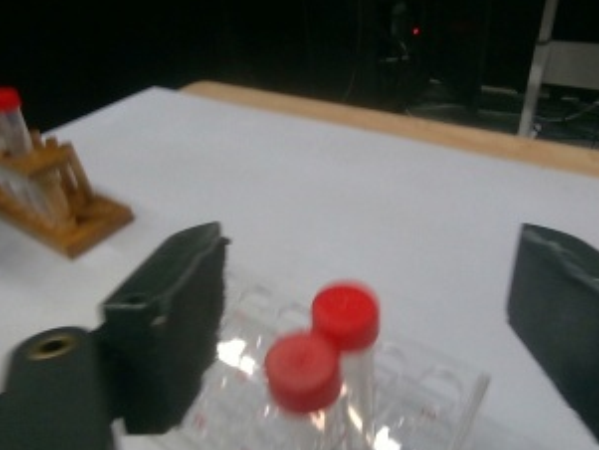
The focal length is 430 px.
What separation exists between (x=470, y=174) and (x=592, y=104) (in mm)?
1835

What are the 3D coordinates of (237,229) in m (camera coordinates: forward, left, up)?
(0.384, 0.053, -0.004)

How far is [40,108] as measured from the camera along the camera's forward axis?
1.177 meters

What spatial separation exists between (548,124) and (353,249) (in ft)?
5.833

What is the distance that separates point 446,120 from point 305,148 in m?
1.577

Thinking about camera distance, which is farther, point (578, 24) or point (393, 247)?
point (578, 24)

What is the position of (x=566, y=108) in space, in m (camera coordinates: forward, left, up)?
(1.842, -1.181, 0.516)

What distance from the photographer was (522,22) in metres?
1.827

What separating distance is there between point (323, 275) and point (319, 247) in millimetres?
34

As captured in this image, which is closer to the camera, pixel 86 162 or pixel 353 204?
pixel 353 204

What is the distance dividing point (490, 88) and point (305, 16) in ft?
3.478

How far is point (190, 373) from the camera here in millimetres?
79

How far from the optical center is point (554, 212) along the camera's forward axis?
35.3cm

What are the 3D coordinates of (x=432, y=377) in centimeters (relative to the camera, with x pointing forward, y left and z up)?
(17.1, -5.4, -6.2)

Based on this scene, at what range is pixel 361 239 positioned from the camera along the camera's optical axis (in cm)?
35.4

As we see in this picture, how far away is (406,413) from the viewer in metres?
0.161

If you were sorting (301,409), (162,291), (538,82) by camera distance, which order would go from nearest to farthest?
(162,291), (301,409), (538,82)

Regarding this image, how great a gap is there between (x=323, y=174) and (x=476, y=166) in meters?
0.155

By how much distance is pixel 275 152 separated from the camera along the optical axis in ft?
1.629

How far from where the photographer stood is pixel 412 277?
0.313m

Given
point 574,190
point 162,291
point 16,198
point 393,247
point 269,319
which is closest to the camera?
point 162,291

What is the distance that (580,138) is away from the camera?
1.636 metres

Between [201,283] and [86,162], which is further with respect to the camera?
[86,162]
